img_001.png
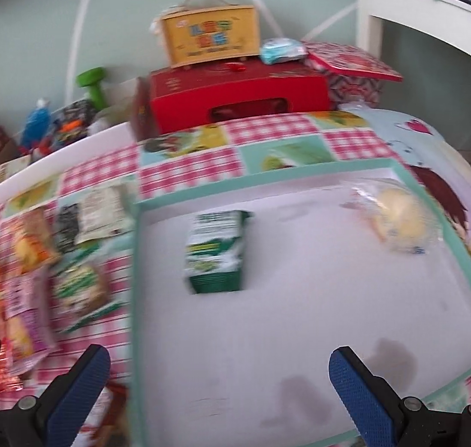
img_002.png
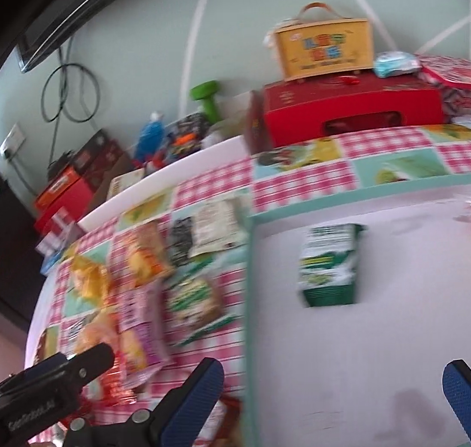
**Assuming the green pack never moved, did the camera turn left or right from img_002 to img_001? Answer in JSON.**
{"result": "right"}

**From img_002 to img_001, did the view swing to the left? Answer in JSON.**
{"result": "no"}

